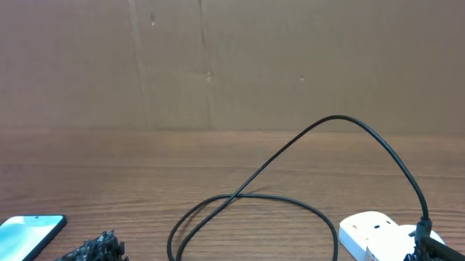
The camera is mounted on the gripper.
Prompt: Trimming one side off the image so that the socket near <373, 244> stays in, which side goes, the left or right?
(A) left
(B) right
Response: (A) left

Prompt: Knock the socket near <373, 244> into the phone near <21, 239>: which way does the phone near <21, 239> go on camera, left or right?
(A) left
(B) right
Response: (A) left

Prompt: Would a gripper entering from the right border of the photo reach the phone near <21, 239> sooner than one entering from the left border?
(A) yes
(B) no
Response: (B) no

